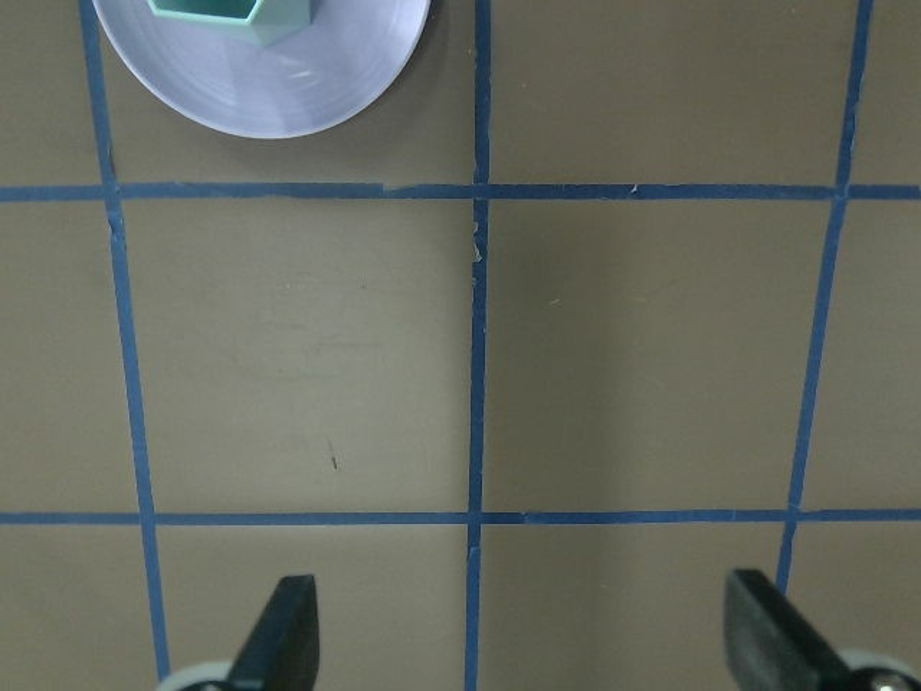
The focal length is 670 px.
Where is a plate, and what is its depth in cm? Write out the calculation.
Pixel: (272, 88)
Endpoints: (130, 69), (400, 69)
Size in the image = 400 - 130 = 270 px
True size ~ 15.9 cm
Depth = focal length * true size / size in the image = 670 * 15.9 / 270 = 39.5 cm
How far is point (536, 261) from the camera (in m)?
0.455
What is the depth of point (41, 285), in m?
0.451
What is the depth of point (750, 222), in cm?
45.1
